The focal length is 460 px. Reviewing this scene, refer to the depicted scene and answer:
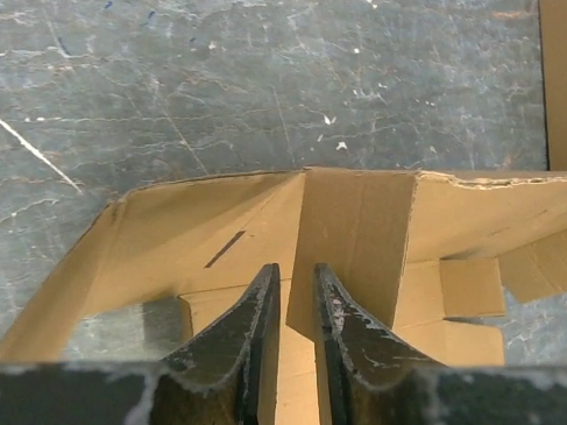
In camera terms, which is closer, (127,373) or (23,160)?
(127,373)

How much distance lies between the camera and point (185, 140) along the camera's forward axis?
1.061 ft

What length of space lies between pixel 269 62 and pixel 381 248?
266 mm

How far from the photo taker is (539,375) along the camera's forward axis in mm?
33

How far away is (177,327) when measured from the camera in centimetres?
31.3

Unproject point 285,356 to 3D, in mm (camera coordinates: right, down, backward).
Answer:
(2, 111, -348)

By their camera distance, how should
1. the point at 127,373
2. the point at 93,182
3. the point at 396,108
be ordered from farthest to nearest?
the point at 396,108 → the point at 93,182 → the point at 127,373

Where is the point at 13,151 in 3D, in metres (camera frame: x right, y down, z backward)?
(-0.160, -0.036, -0.273)

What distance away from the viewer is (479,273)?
0.413m

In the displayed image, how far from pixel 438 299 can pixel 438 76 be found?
0.223m

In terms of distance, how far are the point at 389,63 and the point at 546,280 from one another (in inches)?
10.03

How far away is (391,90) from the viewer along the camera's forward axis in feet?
1.386

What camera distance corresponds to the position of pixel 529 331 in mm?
502

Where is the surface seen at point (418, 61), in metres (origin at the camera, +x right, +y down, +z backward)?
(0.133, -0.149, -0.442)

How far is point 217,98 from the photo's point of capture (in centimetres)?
33.7

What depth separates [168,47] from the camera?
322 mm

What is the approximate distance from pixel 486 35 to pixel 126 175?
420 mm

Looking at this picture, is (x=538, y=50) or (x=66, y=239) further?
(x=538, y=50)

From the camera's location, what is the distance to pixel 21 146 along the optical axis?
27.5 centimetres

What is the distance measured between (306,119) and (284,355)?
189mm

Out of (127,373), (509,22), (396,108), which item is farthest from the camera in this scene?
(509,22)

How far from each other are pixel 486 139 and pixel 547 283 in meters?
0.164

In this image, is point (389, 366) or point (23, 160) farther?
point (23, 160)
